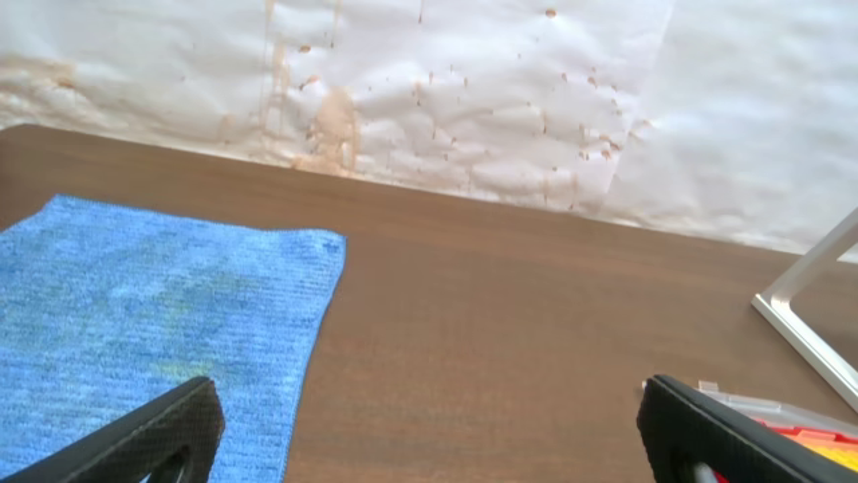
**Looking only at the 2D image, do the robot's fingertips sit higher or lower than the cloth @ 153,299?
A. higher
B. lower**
B

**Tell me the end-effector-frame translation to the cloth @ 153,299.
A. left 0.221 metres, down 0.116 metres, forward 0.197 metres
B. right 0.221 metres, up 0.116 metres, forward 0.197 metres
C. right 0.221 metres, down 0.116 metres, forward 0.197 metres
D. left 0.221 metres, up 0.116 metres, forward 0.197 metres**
A

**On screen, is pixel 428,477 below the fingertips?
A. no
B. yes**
B

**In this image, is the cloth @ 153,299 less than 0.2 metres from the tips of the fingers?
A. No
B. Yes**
A

